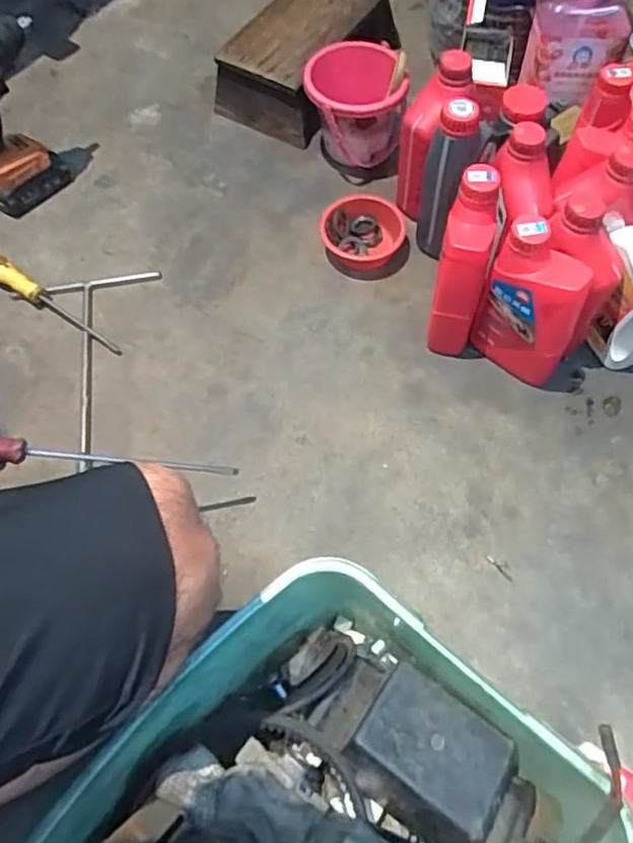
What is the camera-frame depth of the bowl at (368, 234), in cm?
87.7
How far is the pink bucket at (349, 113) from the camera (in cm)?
93.1
